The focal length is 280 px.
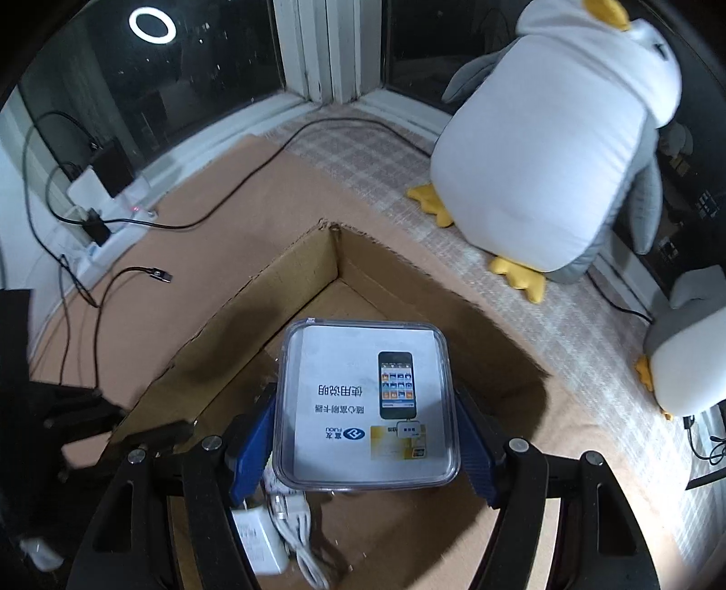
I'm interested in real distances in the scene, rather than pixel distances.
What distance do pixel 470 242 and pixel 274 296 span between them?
173 millimetres

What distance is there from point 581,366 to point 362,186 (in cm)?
28.0

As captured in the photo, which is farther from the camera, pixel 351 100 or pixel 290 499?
pixel 351 100

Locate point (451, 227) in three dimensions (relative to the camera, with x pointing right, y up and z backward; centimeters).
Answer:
(8.4, 8.4, -25.0)

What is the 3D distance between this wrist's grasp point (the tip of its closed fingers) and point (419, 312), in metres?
0.072

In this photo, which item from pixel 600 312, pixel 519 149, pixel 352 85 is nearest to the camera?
pixel 519 149

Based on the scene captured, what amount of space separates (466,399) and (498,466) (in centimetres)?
3.4

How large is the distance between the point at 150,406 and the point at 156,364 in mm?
84

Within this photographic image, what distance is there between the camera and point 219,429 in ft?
0.566

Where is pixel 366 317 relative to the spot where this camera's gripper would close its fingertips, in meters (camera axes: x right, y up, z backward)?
(0.000, 0.035, -0.075)

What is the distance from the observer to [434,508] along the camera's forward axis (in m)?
0.135

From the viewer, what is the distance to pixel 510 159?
0.513ft

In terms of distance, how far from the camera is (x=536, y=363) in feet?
0.411

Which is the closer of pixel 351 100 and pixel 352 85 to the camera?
pixel 352 85

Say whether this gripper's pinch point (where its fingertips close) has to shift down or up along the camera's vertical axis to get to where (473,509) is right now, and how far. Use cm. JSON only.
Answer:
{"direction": "down", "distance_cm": 5.8}

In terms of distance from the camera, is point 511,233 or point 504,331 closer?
point 504,331

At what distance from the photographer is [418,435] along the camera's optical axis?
3.63 inches

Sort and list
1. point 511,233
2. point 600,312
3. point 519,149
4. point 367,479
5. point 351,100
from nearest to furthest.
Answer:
1. point 367,479
2. point 519,149
3. point 511,233
4. point 600,312
5. point 351,100

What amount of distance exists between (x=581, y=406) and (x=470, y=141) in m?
0.237

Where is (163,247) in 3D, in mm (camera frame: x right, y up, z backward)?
(-223, 75, -246)

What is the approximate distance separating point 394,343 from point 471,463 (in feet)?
0.179

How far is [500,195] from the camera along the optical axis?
0.176m

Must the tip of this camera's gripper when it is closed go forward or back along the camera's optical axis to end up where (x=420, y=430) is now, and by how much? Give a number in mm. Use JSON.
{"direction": "back", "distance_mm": 36}

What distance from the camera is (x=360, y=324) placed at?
113 millimetres

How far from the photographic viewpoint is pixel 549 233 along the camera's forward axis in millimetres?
171

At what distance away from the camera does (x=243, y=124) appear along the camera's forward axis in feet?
1.056

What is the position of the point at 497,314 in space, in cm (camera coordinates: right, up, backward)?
(10.9, 0.1, -21.2)
